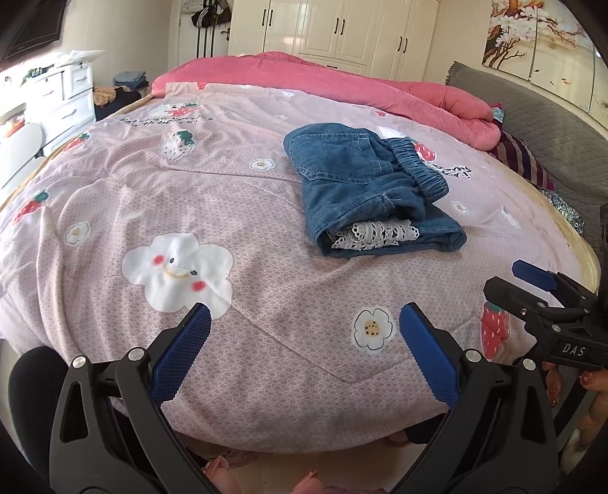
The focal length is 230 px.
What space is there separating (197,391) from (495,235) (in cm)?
39.5

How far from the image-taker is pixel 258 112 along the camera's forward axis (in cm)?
47.3

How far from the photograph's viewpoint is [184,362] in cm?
7.6

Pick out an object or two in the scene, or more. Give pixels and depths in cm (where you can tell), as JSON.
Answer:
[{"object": "grey headboard", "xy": [551, 125]}, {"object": "pink strawberry-print bedspread", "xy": [213, 213], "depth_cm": 21.0}, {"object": "rolled pink duvet", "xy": [342, 87], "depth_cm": 65.8}]

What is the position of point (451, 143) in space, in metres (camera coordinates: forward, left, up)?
(0.592, -0.476, 0.319)

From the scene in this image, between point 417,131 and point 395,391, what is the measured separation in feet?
2.265

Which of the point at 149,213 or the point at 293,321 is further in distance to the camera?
the point at 149,213

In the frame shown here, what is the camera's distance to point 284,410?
0.122 metres

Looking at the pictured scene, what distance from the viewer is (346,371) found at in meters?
0.138

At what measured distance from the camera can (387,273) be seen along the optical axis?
0.188 m

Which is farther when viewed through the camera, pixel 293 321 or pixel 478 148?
pixel 478 148

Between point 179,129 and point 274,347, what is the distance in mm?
392

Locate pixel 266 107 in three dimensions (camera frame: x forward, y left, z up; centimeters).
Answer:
(51.1, 9.2, 33.7)

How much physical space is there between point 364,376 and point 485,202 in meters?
0.405

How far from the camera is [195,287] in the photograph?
0.155m

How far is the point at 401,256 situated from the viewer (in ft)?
0.671

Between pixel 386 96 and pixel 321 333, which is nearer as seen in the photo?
pixel 321 333

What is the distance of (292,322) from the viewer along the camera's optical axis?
0.150 metres
